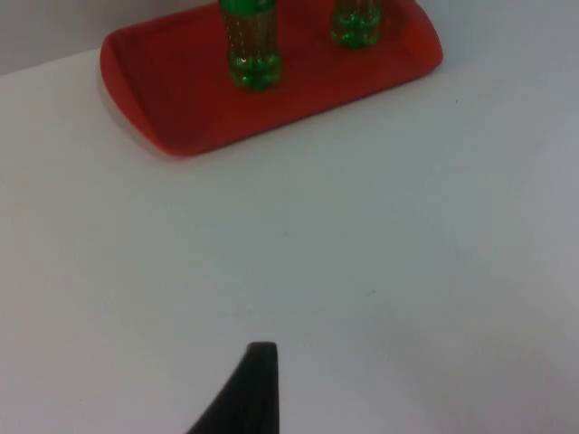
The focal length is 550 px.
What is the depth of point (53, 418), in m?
0.40
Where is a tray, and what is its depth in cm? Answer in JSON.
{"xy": [164, 65], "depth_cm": 67.0}
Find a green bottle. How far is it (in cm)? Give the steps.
Pixel: (254, 56)
Endpoints: (228, 46), (276, 42)
Size in pixels = √((276 − 228)² + (46 − 42)²) = 48 px
Physical size ≈ 5.2 cm
Distance from the camera = focal length × physical size / size in pixels = 550 × 5.2 / 48 = 59.6 cm
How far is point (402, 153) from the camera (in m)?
0.57
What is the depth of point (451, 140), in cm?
57.8
